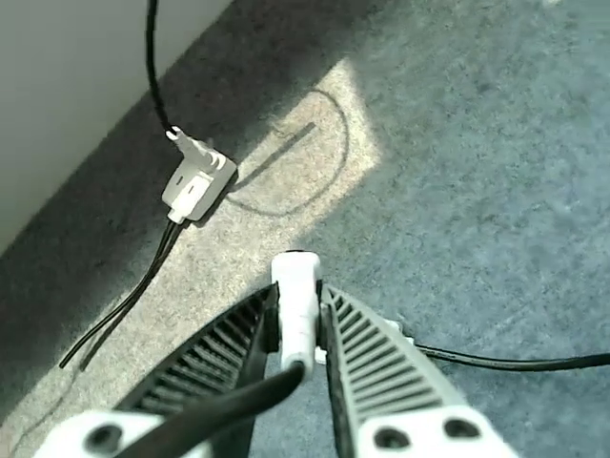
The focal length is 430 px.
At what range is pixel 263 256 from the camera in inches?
12.00

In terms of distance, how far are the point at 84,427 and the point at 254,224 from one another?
0.794 feet

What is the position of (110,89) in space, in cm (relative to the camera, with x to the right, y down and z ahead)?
(-16.8, -12.4, 37.6)

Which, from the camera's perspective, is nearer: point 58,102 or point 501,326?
point 501,326

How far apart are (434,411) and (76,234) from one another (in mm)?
374

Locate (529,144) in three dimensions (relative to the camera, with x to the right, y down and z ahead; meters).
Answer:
(0.138, -0.053, 0.263)

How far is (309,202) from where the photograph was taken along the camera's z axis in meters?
0.301

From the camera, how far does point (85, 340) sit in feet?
1.135

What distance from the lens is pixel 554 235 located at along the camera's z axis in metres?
0.249

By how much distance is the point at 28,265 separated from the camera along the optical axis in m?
0.391

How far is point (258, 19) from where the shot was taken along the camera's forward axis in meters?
0.355

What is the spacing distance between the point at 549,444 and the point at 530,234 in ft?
0.373

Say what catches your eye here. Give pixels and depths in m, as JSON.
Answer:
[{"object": "white outlet block", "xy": [195, 182], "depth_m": 0.325}, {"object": "white plug", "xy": [296, 277], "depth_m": 0.136}]

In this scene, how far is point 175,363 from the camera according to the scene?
3.79 inches

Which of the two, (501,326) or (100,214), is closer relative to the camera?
(501,326)

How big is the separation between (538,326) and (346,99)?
193 mm

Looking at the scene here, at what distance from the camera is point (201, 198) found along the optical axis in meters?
0.321
